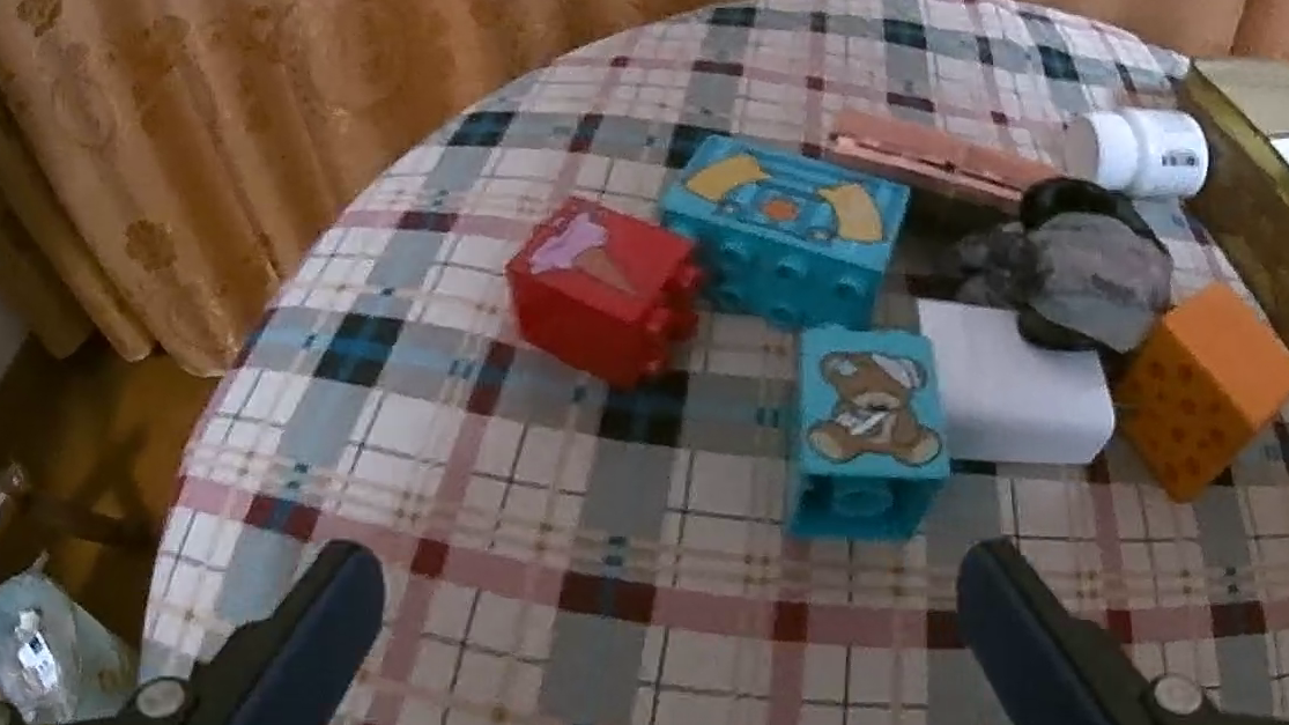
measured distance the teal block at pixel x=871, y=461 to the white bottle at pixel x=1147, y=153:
18 centimeters.
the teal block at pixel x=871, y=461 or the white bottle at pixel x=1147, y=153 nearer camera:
The teal block.
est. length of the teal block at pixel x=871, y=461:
5 centimeters.
